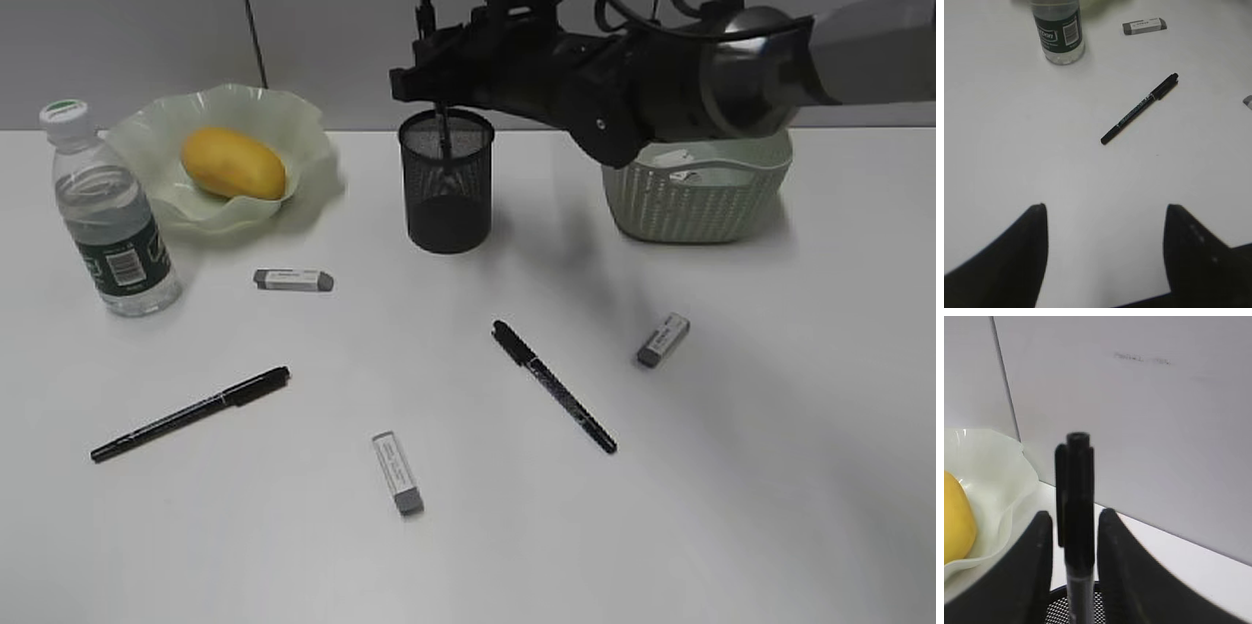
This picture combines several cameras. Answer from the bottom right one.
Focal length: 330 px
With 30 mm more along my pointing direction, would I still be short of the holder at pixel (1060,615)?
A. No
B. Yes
B.

